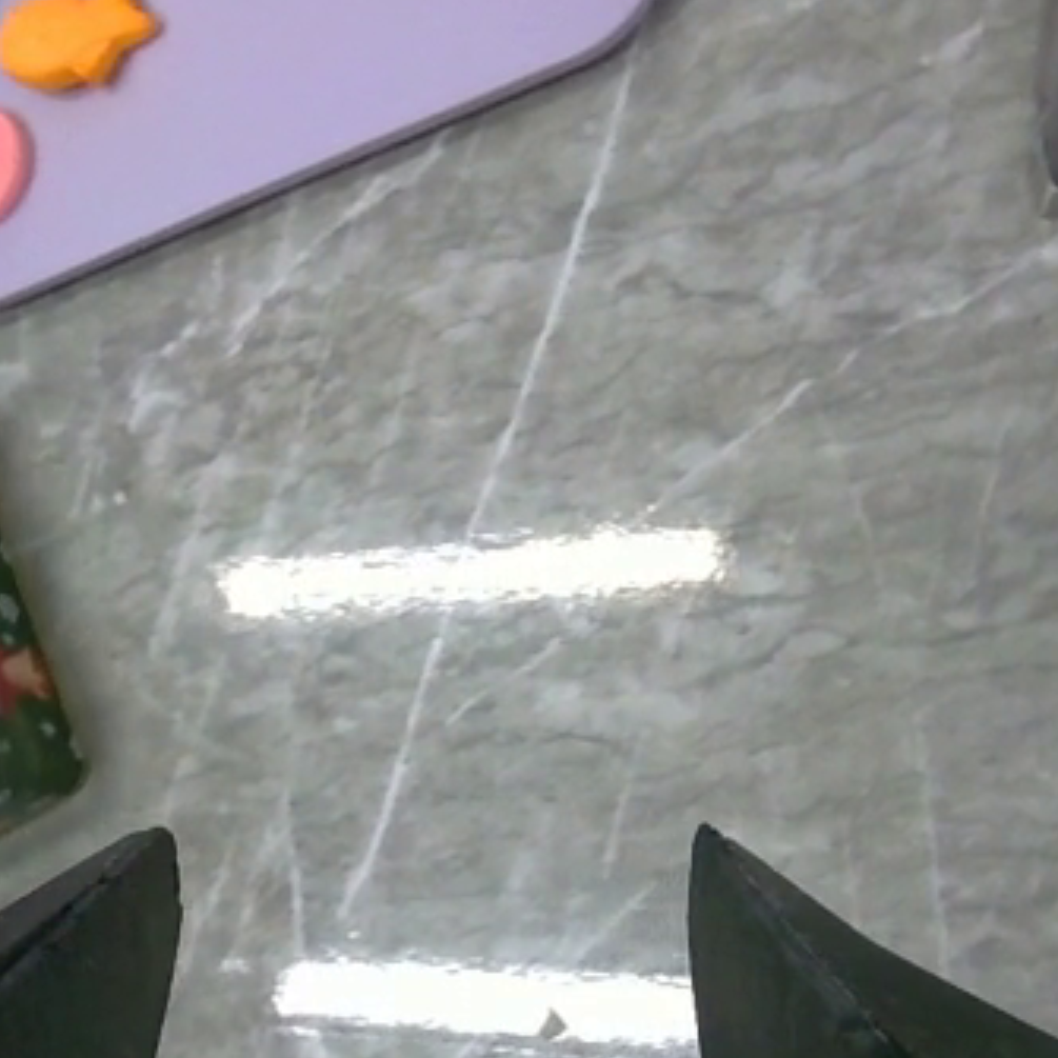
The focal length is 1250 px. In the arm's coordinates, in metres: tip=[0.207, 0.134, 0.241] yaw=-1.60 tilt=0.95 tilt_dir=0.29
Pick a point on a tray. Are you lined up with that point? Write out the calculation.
Tray: at (323, 93)
Where the gripper would land if lowered straight down: (784, 786)
Error right in the picture ≈ -0.152 m
Error up in the picture ≈ 0.232 m
Picture right, in the arm's axes = (cos(yaw), sin(yaw)) = (cos(-1.60), sin(-1.60)) = (-0.029, -1.000)
Picture up, in the arm's axes = (-sin(yaw), cos(yaw)) = (1.000, -0.029)
Move = error right * picture right + error up * picture up = -0.152 * (-0.029, -1.000) + 0.232 * (1.000, -0.029) = (0.236, 0.145) m
Target = tip + move = (0.207, 0.134) + (0.236, 0.145) = (0.443, 0.279) m
Length of the move = sqrt(0.236^2 + 0.145^2) = 0.277 m
Lined up (within 0.02 m)? 0.277 >= 0.02, so no
